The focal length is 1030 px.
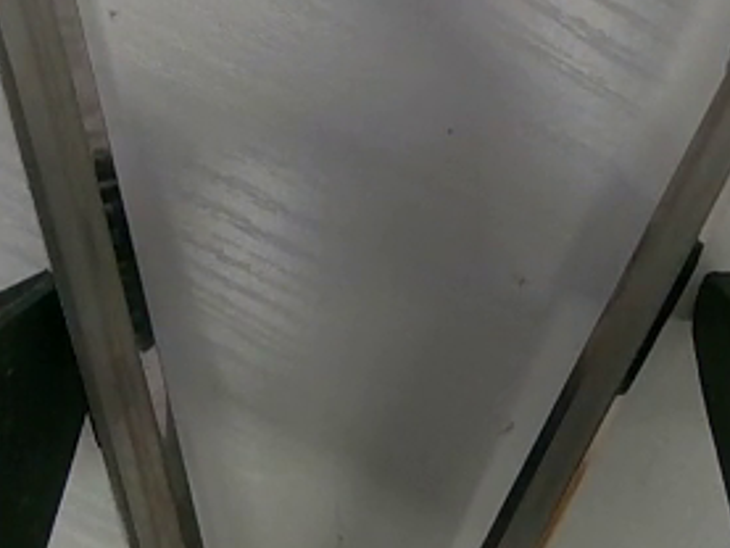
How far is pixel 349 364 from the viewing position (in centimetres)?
15.5

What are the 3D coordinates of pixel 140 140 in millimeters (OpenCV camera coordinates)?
(-31, -19, 146)

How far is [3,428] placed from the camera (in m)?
0.124

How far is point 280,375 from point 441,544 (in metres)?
0.037

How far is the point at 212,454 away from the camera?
0.531 ft

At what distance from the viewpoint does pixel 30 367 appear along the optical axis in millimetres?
132

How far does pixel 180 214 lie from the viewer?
0.488 feet

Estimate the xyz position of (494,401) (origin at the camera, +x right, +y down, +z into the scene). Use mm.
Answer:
(19, 19, 155)

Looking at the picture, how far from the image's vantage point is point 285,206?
5.80 inches

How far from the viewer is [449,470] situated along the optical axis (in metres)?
0.160

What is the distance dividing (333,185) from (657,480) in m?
0.067

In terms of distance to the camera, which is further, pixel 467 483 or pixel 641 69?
pixel 467 483

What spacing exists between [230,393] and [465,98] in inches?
2.23

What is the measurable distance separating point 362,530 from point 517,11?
0.083 meters

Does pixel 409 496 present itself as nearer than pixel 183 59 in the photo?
No

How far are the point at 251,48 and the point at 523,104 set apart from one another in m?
0.038

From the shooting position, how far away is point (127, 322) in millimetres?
153

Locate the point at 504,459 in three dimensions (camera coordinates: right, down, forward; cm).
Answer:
(2.1, 2.8, 15.9)

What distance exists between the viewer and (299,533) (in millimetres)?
165

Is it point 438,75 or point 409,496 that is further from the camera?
point 409,496

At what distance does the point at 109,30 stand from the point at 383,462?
0.075m
